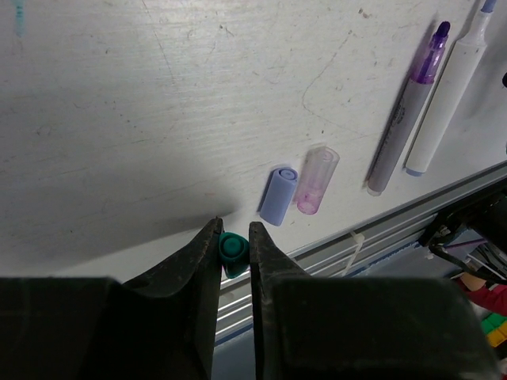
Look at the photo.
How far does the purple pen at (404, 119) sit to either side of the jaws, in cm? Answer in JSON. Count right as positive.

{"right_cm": 8.6}

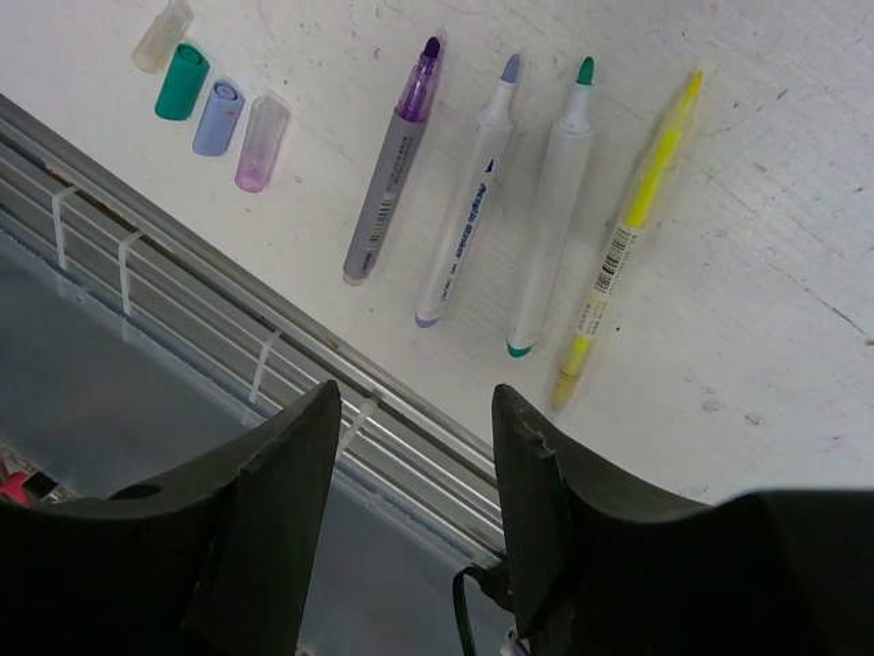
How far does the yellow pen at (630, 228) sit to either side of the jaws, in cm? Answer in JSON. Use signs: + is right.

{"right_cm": 6.7}

